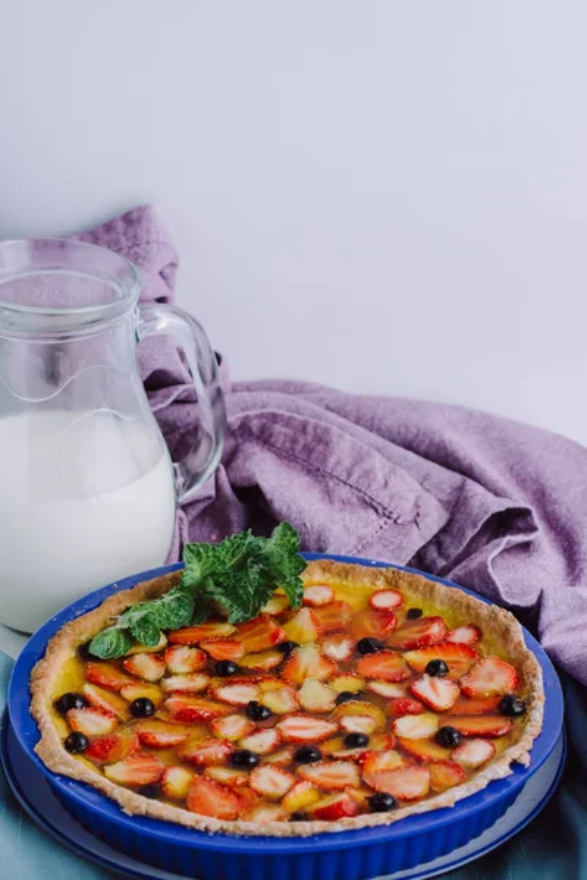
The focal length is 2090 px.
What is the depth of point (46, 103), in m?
1.32
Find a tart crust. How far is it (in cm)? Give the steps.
Position in the image: (313, 574)
Edges: (35, 719), (542, 679)
Size in pixels = sqrt((542 - 35)^2 + (719 - 679)^2) = 509 px
True size: about 26.4 cm
Depth = focal length * true size / size in pixels = 2090 * 26.4 / 509 = 108.4 cm
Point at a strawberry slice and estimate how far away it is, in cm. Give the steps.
Position in the image: (448, 654)
Edges: (404, 656), (477, 659)
Size in pixels = sqrt((477 - 404)^2 + (659 - 656)^2) = 73 px
True size: about 3.9 cm
Depth = focal length * true size / size in pixels = 2090 * 3.9 / 73 = 111.7 cm
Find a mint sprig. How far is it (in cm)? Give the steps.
Position in the image: (212, 587)
Edges: (90, 649), (298, 547)
Size in pixels = sqrt((298 - 90)^2 + (649 - 547)^2) = 232 px
True size: about 12.4 cm
Depth = focal length * true size / size in pixels = 2090 * 12.4 / 232 = 111.7 cm
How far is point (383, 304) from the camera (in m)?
1.39
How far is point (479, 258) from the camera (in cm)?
137.7
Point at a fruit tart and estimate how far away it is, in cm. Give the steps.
Position in the image: (286, 694)
Edges: (31, 703), (542, 694)
Size in pixels = sqrt((542 - 31)^2 + (703 - 694)^2) = 511 px
True size: about 25.9 cm
Depth = focal length * true size / size in pixels = 2090 * 25.9 / 511 = 105.9 cm
